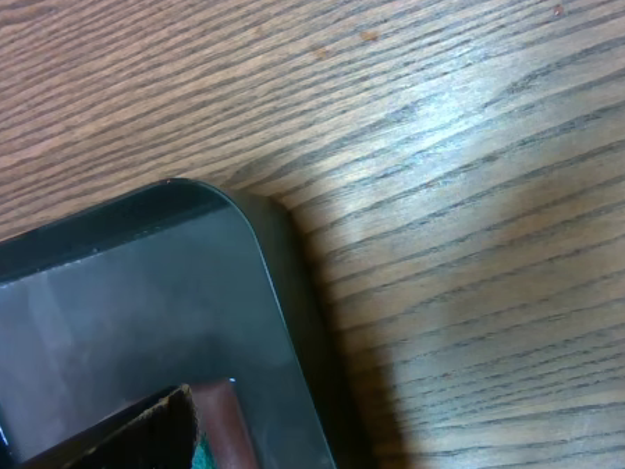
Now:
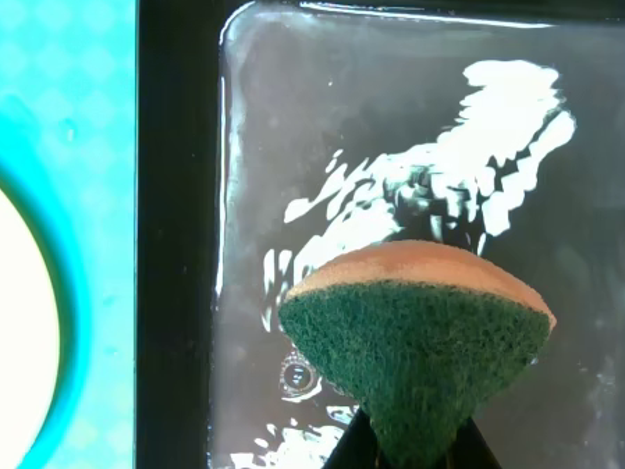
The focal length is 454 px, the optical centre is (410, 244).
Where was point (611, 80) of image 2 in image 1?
[238, 254]
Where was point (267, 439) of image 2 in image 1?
out of view
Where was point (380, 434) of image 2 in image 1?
on the gripper
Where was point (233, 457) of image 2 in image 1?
out of view
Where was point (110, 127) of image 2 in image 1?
out of view
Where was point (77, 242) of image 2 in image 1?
out of view
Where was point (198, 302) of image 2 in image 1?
out of view
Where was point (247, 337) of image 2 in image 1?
out of view
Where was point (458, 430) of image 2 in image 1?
on the gripper
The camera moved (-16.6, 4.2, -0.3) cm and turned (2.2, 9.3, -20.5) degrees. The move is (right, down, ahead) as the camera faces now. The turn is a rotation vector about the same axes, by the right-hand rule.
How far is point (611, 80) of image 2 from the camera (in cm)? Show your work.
Match in image 1: (238, 254)
Lens distortion: small
Without the rotation = (238, 254) rotated by (-2.2, -9.3, 20.5) degrees = (154, 193)
Parallax in x = 154 - 611 = -457 px
Pixels from centre = 154 - 410 = -256 px
Depth = (focal length * move right - pixels from centre * move ahead) / parallax = (454 * (-16.6) - (-256) * (-0.3)) / (-457) = (-7536.4 - 76.8) / (-457) = -7613.2 / (-457) = 16.7 cm
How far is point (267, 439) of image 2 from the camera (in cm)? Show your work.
Match in image 1: out of view, so can't triangulate
Depth by eye ≈ 18.4 cm
